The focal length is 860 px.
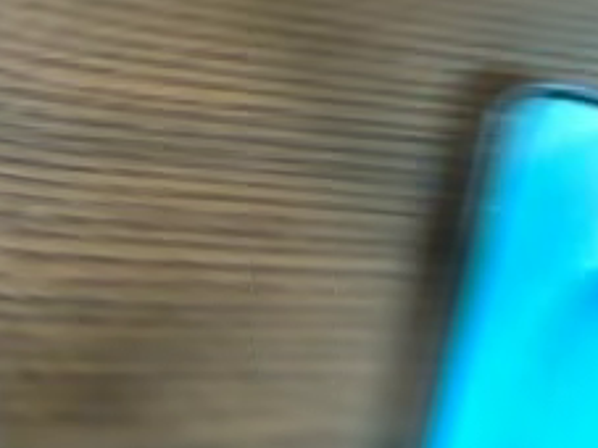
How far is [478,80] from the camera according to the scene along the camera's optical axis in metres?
0.130

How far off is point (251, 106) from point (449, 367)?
0.175 ft

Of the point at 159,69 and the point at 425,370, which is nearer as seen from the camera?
the point at 159,69

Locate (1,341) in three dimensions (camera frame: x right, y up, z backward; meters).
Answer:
(-0.039, -0.015, -0.121)

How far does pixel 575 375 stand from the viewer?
14.0 centimetres

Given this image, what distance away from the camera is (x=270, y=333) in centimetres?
13.0

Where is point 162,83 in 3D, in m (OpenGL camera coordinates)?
(-0.018, 0.019, -0.119)

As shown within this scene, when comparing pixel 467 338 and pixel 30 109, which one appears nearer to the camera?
pixel 30 109

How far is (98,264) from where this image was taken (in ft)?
0.399

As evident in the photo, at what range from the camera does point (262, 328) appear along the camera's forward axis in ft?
0.426

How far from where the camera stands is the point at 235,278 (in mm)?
127

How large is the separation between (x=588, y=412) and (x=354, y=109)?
67 mm

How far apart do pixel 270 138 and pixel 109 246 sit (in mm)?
26

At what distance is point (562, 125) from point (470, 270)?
0.028 meters

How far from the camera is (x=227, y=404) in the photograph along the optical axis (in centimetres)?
13.1

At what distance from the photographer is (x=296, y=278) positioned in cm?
13.0

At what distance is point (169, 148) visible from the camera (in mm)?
121

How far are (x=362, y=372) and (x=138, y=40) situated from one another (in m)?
0.060

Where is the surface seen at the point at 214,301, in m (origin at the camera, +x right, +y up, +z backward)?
(-0.012, -0.011, -0.127)
